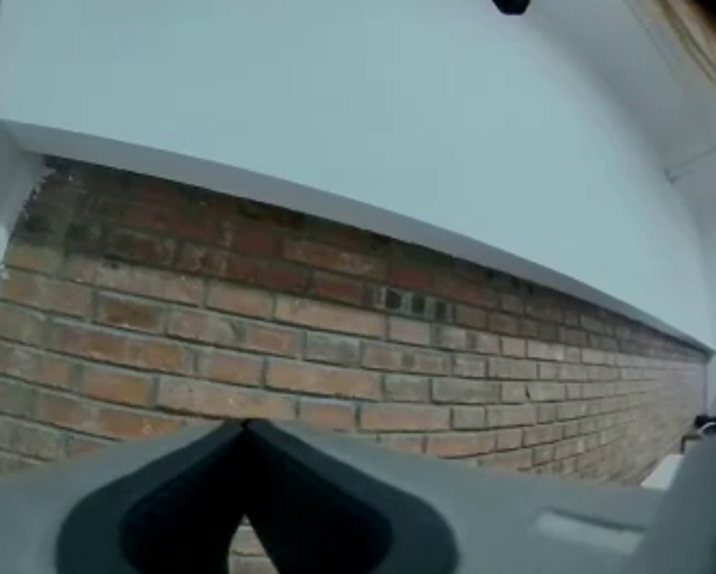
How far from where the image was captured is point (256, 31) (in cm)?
47.8

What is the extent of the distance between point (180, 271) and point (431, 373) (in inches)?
21.77

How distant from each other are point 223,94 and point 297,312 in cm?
39.1

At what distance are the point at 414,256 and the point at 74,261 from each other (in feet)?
2.24

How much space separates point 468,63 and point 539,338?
0.81 meters

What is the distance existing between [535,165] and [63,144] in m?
1.09

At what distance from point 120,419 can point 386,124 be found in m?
0.69

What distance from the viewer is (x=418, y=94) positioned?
2.202 ft

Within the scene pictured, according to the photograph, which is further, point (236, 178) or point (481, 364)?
point (481, 364)

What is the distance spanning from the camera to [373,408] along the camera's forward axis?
0.63 metres

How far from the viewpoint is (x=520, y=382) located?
898 millimetres

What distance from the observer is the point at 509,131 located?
2.812 ft

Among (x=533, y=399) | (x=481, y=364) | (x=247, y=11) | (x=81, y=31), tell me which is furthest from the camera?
(x=533, y=399)

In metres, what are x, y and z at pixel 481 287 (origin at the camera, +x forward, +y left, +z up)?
(0.868, -0.317, -0.002)

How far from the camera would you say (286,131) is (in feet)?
1.53

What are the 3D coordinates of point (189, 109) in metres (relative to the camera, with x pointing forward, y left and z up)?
(0.384, 0.228, 0.260)

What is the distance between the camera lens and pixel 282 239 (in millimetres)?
593

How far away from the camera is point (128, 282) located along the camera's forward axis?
1.410 feet

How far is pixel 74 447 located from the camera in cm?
34.0

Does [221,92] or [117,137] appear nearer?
[117,137]

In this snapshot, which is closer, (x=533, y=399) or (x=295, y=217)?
(x=295, y=217)

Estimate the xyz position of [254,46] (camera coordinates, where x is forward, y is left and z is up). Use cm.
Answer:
(46.8, 15.5, 42.4)

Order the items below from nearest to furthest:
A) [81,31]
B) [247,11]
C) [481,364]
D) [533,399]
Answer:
[81,31]
[247,11]
[481,364]
[533,399]
